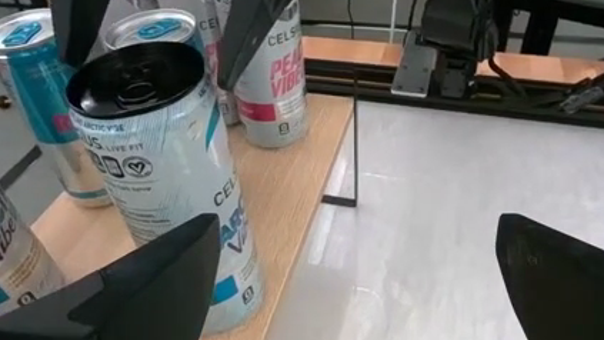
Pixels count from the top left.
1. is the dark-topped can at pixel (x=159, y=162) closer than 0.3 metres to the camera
yes
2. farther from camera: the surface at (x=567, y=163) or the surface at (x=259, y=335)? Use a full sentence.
Between the surface at (x=567, y=163) and the surface at (x=259, y=335), the one lying at greater depth is the surface at (x=567, y=163).
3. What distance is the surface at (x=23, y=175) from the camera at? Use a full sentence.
The estimated depth of the surface at (x=23, y=175) from the camera is 1.893 metres.
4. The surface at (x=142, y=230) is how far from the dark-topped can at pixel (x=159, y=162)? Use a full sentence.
The dark-topped can at pixel (x=159, y=162) and the surface at (x=142, y=230) sit about 0.043 metres from each other.
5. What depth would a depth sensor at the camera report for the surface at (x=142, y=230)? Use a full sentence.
The distance from the camera to the surface at (x=142, y=230) is 0.203 metres.
